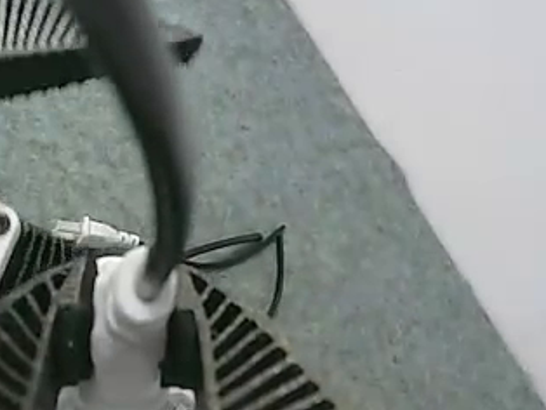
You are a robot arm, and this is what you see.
Question: need distance the white two-prong plug at (122,334) to the spot at (181,32)
(in cm)
Answer: The distance from the white two-prong plug at (122,334) to the spot at (181,32) is 10.0 cm.

Question: need distance the spot at (279,287) to the spot at (364,169)
(in cm)
Answer: The distance from the spot at (279,287) to the spot at (364,169) is 16.2 cm.

Question: need distance the spot at (287,235) to the spot at (282,261)
(in cm)
Answer: The distance from the spot at (287,235) to the spot at (282,261) is 2.7 cm.

